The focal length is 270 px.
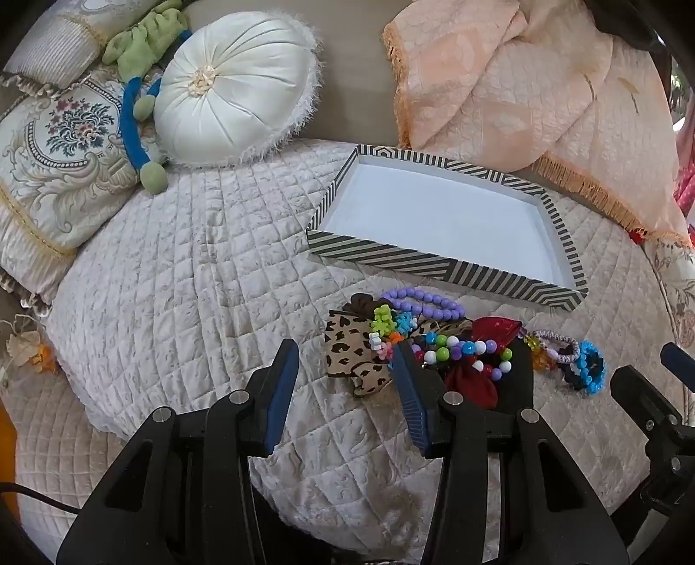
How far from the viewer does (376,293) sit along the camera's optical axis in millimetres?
261

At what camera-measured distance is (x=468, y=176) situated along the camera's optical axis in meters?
0.377

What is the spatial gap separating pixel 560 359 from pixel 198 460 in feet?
0.873

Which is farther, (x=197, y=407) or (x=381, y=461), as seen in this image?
(x=197, y=407)

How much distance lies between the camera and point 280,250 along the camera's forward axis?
304mm

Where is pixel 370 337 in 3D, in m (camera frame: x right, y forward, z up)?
(0.019, 0.185, -0.037)

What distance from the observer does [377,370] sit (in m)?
0.176

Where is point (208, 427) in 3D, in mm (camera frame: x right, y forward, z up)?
(-38, 61, -40)

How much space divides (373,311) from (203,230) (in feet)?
0.860

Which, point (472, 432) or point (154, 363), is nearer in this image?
point (472, 432)

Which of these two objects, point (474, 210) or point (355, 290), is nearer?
point (355, 290)

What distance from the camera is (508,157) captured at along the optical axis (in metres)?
0.398

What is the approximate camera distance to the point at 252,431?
6.6 centimetres

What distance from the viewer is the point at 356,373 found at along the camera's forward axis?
0.174 metres

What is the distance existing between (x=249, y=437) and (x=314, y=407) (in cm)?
13.9

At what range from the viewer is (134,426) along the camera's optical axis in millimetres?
183

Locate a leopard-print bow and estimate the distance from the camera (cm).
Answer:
[347, 352], 18.8 cm

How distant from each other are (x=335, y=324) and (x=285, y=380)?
10.1 centimetres

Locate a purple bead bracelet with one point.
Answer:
[423,300]
